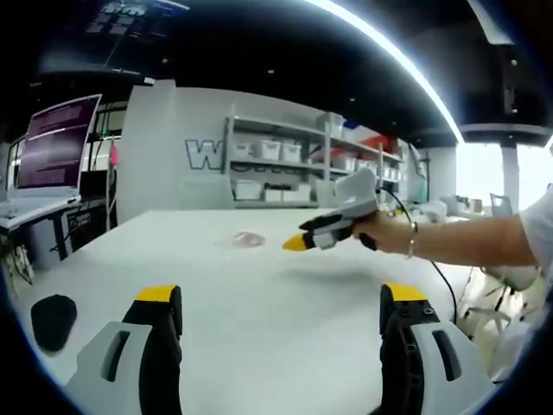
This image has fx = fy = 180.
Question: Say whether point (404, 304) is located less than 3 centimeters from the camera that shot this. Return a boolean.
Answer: False

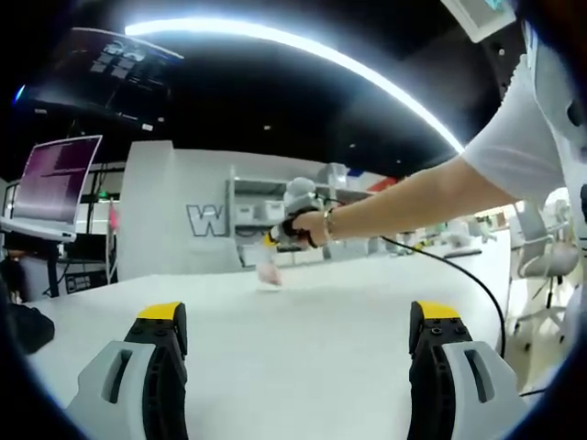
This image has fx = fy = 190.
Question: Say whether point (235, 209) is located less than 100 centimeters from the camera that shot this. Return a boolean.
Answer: False

